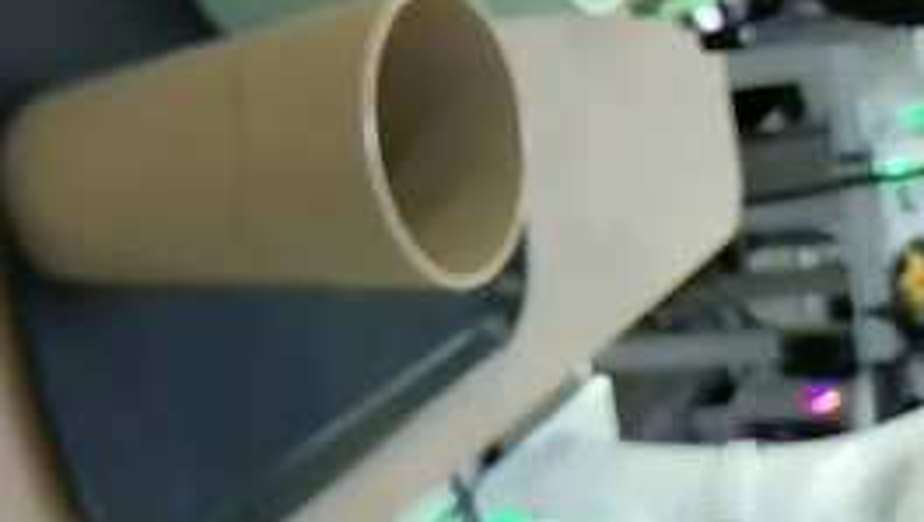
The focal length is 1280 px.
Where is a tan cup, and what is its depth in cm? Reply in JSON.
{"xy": [337, 145], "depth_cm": 31.4}
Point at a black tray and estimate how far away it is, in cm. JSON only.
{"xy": [204, 408], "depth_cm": 48.0}
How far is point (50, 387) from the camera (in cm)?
39.8
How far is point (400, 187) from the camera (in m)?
0.391
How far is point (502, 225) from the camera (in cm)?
37.4
